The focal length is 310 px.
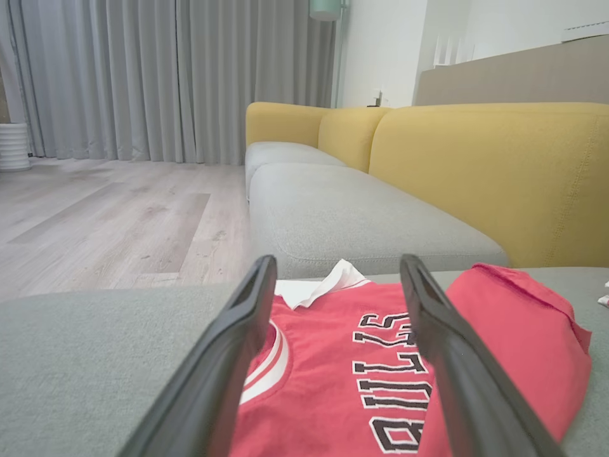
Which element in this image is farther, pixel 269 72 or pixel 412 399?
pixel 269 72

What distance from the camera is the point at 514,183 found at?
714 millimetres

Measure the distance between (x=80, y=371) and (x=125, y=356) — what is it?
3.2 centimetres

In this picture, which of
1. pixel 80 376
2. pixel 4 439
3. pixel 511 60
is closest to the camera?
pixel 4 439

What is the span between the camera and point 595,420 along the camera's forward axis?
0.196 m

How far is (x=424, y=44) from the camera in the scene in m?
1.676

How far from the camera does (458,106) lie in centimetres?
104.3

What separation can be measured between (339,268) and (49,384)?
28.3 cm

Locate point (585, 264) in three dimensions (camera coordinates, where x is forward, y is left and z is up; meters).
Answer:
(0.631, -0.646, -0.082)

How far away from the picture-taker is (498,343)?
0.846 feet

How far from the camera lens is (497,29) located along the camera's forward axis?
4.765ft

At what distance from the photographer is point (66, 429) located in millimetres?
202

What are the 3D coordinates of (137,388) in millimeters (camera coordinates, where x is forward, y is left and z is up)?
(233, 123, -118)

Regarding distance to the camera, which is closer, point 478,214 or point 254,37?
point 478,214

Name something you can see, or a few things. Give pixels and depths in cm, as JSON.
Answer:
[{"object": "jersey", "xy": [338, 355], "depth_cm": 24.7}]

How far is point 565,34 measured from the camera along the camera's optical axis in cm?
90.6

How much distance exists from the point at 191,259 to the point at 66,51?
290.7 centimetres

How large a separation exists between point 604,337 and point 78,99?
3924mm
